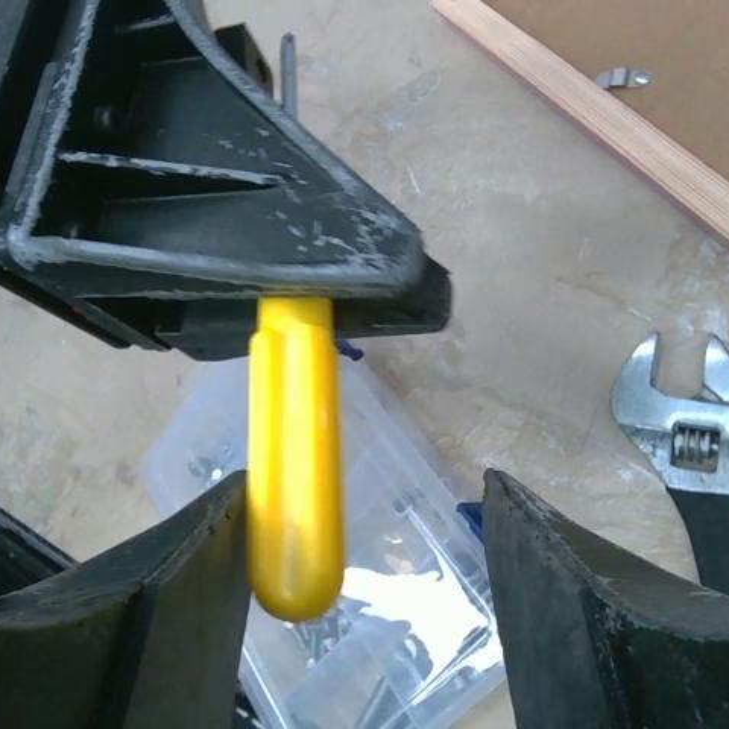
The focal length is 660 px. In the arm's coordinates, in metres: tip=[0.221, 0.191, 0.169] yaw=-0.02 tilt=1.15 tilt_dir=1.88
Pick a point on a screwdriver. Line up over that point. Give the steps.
Screwdriver: pixel (296, 474)
Spot straight below the gripper: (369, 490)
Error right in the picture ~ 0.005 m, ignoring height (the point only appears left of the landing spot because of the viewpoint)
Error up in the picture ~ 0.002 m
Picture right, in the arm's axes = (cos(yaw), sin(yaw)) = (cos(-0.02), sin(-0.02)) = (1.000, -0.020)
Picture up, in the arm's axes = (-sin(yaw), cos(yaw)) = (0.020, 1.000)
Move = error right * picture right + error up * picture up = 0.005 * (1.000, -0.020) + 0.002 * (0.020, 1.000) = (0.005, 0.002) m
Goal = tip + move = (0.221, 0.191) + (0.005, 0.002) = (0.226, 0.193) m
Length of the move = sqrt(0.005**2 + 0.002**2) = 0.005 m
Lined up already (within 0.02 m)? 0.005 < 0.02, so yes
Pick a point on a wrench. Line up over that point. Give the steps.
Wrench: pixel (690, 433)
Spot straight below the gripper: (369, 490)
Error right in the picture ~ 0.043 m
Error up in the picture ~ 0.025 m
Picture right, in the arm's axes = (cos(yaw), sin(yaw)) = (cos(-0.02), sin(-0.02)) = (1.000, -0.020)
Picture up, in the arm's axes = (-sin(yaw), cos(yaw)) = (0.020, 1.000)
Move = error right * picture right + error up * picture up = 0.043 * (1.000, -0.020) + 0.025 * (0.020, 1.000) = (0.043, 0.024) m
Goal = tip + move = (0.221, 0.191) + (0.043, 0.024) = (0.264, 0.215) m
Length of the move = sqrt(0.043**2 + 0.024**2) = 0.049 m
Lined up already (within 0.02 m)? 0.049 >= 0.02, so no
